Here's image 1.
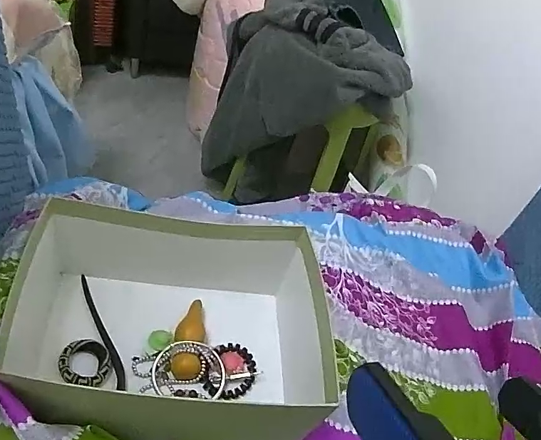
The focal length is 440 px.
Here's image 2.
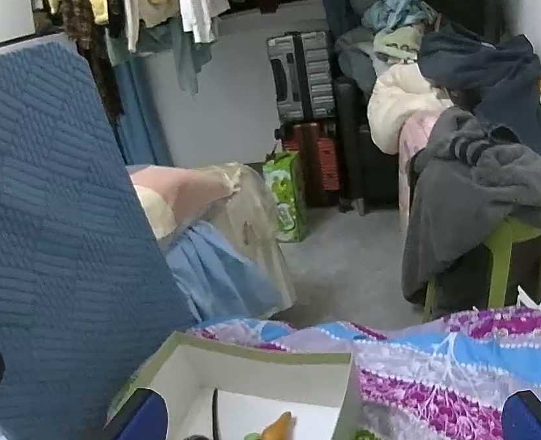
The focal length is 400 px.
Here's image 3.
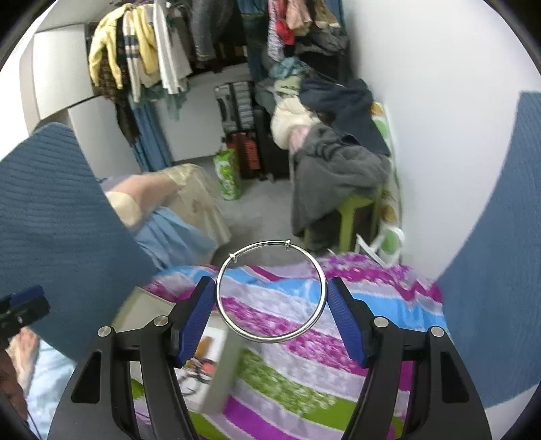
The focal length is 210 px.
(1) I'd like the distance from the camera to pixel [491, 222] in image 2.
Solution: 70.6 cm
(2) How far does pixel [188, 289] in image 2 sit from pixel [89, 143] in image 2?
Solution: 28.9 cm
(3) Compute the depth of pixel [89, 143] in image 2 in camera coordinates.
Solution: 47.0 cm
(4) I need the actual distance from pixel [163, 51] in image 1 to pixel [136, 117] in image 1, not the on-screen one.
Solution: 34.1 cm
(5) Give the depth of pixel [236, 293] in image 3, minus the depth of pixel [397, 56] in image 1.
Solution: -43.7 cm
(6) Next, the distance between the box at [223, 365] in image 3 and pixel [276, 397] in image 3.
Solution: 11.4 cm
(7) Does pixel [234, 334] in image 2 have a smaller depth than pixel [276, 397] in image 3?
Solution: no
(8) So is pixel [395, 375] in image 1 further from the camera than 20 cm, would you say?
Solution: yes
